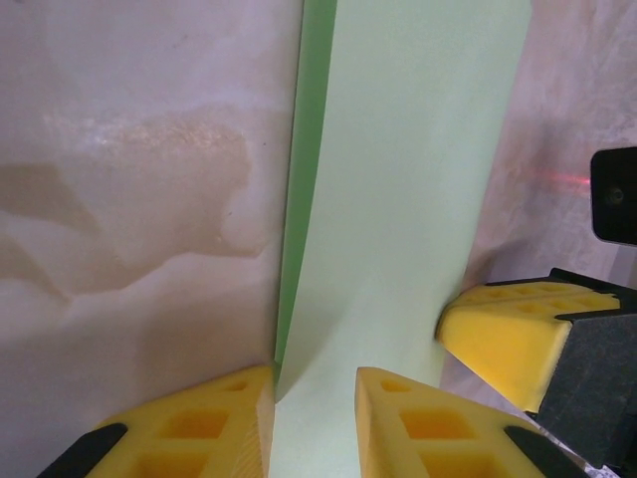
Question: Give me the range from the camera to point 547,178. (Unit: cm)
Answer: Approx. 20.4 cm.

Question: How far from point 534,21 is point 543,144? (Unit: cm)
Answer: Approx. 6.3 cm.

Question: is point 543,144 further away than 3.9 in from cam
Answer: Yes.

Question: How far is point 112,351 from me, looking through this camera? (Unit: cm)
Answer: Approx. 6.5 cm.

